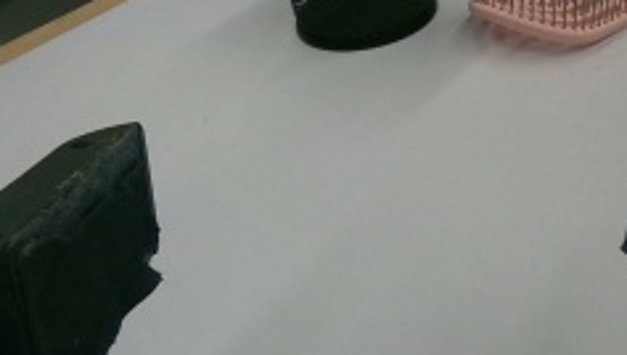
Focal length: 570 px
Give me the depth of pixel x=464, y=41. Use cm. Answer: I'd estimate 29.1 cm.
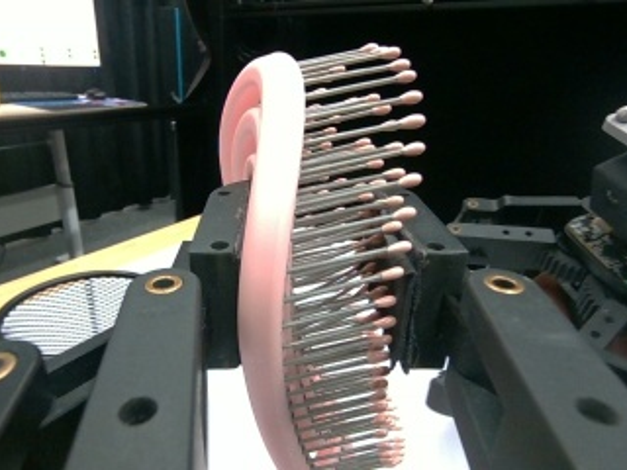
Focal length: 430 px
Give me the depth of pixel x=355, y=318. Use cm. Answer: I'd estimate 9.0 cm.
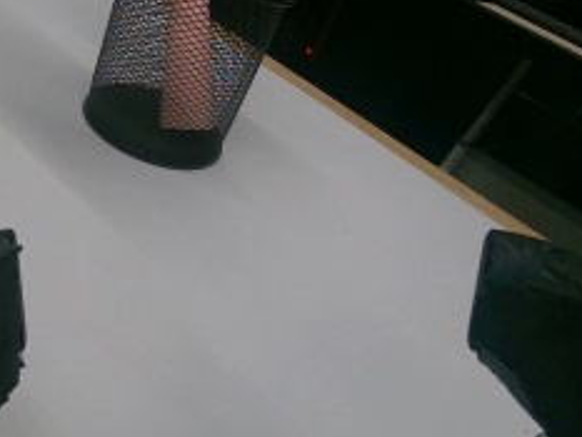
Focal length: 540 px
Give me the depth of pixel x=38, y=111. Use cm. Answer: I'd estimate 26.6 cm.
